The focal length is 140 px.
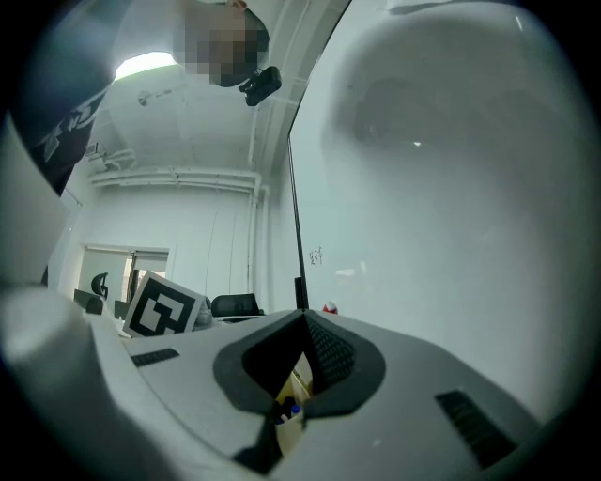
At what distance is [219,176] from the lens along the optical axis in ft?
5.939

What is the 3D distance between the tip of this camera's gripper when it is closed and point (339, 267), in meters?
0.097

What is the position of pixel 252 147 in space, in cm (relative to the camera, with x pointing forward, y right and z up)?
(163.8, -68.0, 126.3)

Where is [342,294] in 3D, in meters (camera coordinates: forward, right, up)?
(0.174, 0.051, -0.069)

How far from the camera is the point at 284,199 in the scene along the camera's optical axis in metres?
1.957

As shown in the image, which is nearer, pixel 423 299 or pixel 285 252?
pixel 423 299

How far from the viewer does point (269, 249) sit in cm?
190.6

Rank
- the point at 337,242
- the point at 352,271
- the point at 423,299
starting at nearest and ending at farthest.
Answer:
1. the point at 423,299
2. the point at 352,271
3. the point at 337,242

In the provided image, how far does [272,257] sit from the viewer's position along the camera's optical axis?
6.151ft

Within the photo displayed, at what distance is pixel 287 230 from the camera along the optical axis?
172.0cm

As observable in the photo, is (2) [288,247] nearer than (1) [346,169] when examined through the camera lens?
No

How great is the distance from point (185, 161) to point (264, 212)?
178.8 cm

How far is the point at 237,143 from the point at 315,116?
2325mm

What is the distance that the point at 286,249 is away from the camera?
1726 mm

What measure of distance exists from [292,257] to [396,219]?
1.444 metres

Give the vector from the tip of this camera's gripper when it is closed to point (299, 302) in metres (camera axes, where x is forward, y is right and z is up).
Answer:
(0.173, -0.001, -0.072)

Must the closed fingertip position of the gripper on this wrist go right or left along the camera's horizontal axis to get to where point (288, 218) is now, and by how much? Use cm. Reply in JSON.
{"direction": "left", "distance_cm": 16.3}

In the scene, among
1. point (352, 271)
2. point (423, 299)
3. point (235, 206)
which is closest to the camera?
point (423, 299)

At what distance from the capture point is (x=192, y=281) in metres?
1.441

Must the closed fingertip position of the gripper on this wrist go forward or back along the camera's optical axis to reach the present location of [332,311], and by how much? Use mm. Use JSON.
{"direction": "forward", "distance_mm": 76}

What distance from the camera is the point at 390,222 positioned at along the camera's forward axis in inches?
4.60

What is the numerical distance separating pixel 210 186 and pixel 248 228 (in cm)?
86.5

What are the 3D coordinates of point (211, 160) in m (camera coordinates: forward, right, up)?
(2.022, -1.582, 1.410)

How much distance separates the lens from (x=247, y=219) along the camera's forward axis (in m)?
1.969

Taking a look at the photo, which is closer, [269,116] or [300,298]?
[300,298]

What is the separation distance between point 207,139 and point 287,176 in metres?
1.493

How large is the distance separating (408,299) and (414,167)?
4.22 inches
